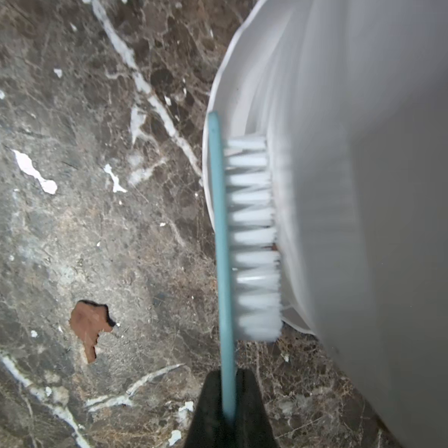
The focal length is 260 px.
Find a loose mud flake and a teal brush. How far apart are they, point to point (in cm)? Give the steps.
Loose mud flake: pixel (90, 323), depth ≈ 16.8 cm
Teal brush: pixel (223, 237), depth ≈ 7.6 cm
Difference across the image ≈ 10.4 cm
Depth difference = 16.8 - 7.6 = 9.2 cm
Distance = sqrt(difference across the image^2 + depth difference^2) = sqrt(10.4^2 + 9.2^2) = 13.9 cm
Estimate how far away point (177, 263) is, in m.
0.172
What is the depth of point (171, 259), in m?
0.171
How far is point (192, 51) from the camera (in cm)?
15.4
